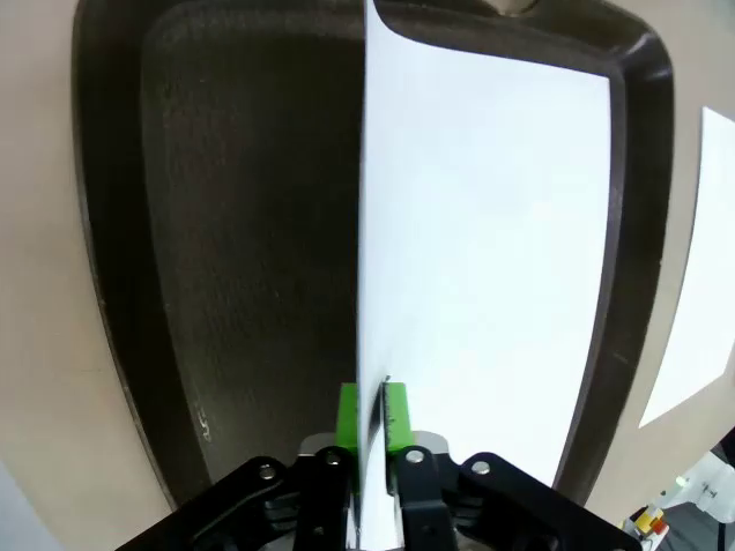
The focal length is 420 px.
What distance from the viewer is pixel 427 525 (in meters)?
0.074

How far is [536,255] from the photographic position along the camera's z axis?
208 millimetres

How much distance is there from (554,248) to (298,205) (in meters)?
0.138

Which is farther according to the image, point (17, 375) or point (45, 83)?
point (17, 375)

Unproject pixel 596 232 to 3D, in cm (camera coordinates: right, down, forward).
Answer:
(13.5, -2.5, 21.9)

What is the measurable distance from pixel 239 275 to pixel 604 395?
254mm

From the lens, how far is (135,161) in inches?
5.25

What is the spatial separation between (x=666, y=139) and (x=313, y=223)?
8.13 inches

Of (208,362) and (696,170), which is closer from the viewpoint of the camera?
(208,362)

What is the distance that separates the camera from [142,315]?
0.148 m

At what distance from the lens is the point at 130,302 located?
141 mm

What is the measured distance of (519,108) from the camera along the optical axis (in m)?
0.179

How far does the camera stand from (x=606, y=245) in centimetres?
22.3

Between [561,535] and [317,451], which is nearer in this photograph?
[561,535]

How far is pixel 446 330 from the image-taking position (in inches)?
7.95

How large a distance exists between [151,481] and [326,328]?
0.130 metres

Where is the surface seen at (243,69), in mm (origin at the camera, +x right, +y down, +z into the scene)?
(-47, -77, 139)

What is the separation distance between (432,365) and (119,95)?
0.184m

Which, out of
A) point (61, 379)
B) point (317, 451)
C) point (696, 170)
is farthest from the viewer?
point (696, 170)

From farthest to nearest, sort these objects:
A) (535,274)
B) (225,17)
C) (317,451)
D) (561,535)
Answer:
1. (535,274)
2. (225,17)
3. (317,451)
4. (561,535)

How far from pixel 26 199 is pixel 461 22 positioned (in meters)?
0.199

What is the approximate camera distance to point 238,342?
17.2 centimetres

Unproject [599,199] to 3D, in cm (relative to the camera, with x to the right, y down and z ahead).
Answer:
(13.3, -4.4, 21.2)
